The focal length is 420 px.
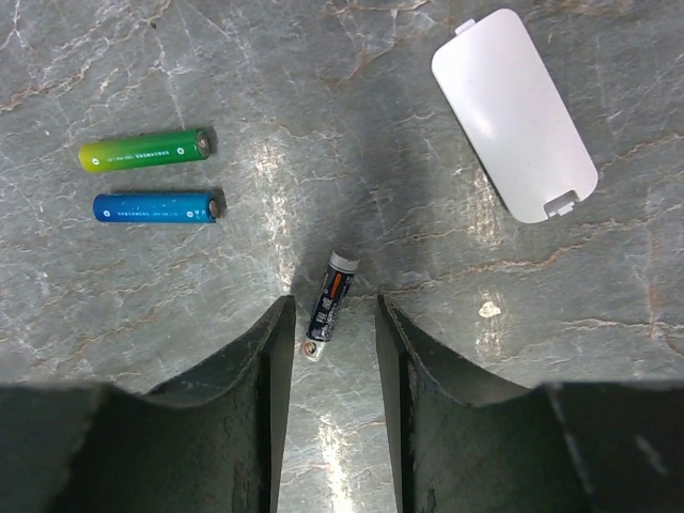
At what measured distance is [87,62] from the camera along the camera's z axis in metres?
0.14

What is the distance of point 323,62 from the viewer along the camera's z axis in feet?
0.43

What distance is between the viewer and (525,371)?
154 mm

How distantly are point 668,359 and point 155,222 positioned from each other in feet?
0.62

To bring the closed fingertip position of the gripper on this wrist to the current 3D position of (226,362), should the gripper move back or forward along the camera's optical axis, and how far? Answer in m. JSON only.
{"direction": "back", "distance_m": 0.059}

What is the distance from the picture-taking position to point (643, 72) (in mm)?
120

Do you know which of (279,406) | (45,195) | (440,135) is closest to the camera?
(279,406)

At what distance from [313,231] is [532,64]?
8.4 cm

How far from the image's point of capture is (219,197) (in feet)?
0.48

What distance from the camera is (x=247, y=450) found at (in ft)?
0.24

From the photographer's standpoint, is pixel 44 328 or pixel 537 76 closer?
pixel 537 76

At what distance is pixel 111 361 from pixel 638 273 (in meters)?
0.20

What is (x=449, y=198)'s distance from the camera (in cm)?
13.8

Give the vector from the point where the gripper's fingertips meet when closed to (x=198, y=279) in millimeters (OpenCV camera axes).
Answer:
(-52, -10, 10)

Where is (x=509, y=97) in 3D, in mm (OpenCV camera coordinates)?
(50, -47, 122)

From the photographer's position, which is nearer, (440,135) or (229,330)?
(440,135)

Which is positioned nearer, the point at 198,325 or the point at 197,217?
the point at 197,217

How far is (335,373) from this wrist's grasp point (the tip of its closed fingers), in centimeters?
3.1

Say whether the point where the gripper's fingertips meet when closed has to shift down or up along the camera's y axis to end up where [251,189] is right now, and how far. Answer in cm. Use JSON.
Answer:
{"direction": "up", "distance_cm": 4.2}

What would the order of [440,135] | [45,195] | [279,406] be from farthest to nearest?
[45,195], [440,135], [279,406]

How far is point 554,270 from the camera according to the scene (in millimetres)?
141

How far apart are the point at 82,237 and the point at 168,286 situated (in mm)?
38

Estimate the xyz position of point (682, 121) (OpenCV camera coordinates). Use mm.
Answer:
(102, -40, 123)

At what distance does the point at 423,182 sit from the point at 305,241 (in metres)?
0.05

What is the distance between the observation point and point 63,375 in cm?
18.2

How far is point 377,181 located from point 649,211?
8.7cm

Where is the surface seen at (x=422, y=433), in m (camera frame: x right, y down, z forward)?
(0.015, 0.031, 0.074)
